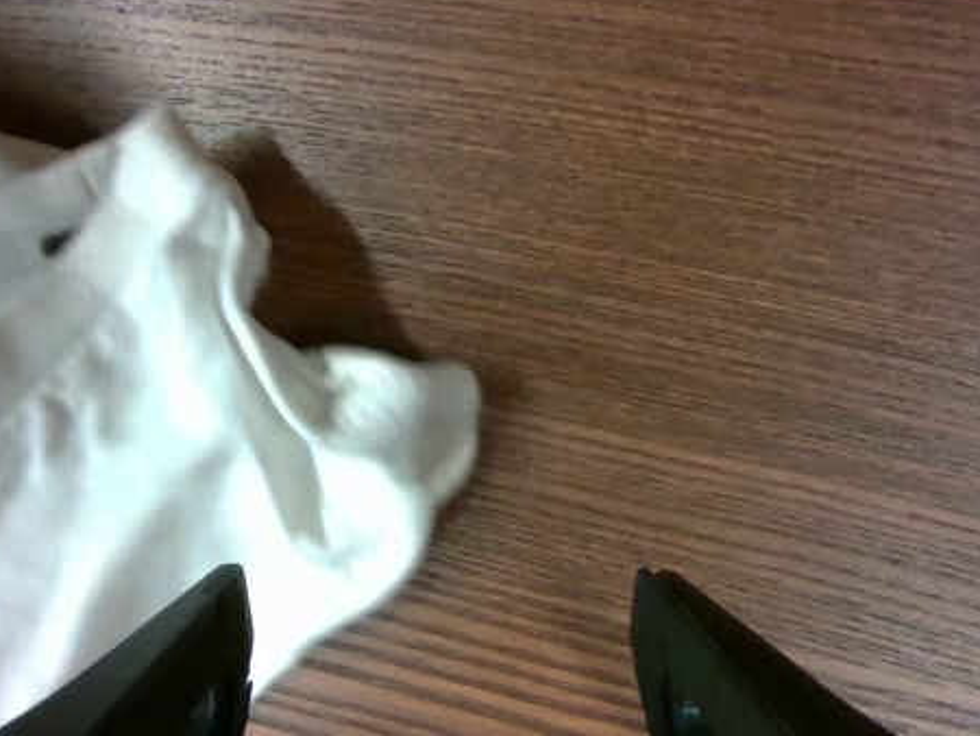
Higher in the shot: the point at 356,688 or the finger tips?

In the shot, the finger tips appear higher than the point at 356,688.

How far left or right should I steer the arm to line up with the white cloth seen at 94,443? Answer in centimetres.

7.5 cm to the left, roughly.

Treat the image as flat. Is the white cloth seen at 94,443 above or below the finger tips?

In the image, the white cloth seen at 94,443 is above the finger tips.

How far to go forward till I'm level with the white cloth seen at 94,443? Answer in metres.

0.051 m.

